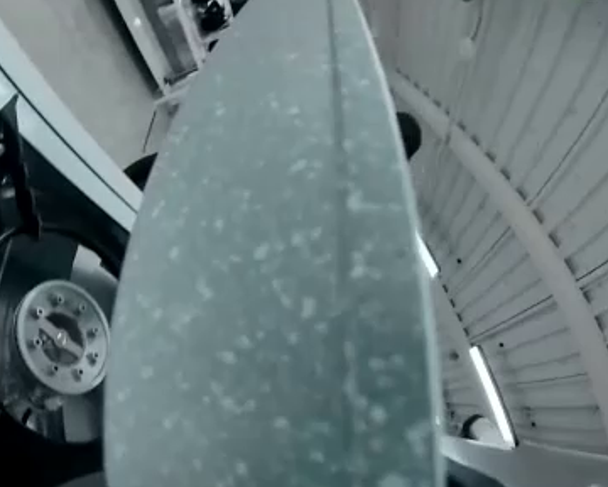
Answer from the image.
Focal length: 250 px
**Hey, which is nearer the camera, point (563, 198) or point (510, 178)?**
Point (563, 198).

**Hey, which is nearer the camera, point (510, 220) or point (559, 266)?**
Point (559, 266).

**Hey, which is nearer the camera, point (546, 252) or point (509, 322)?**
Point (546, 252).

